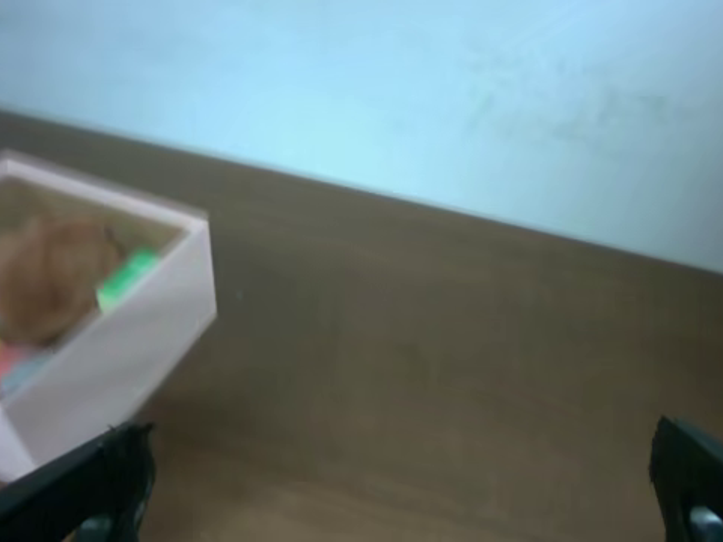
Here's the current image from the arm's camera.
Q: whats the distance to the brown plush toy @ [47, 264] from the gripper fingers
A: 354 mm
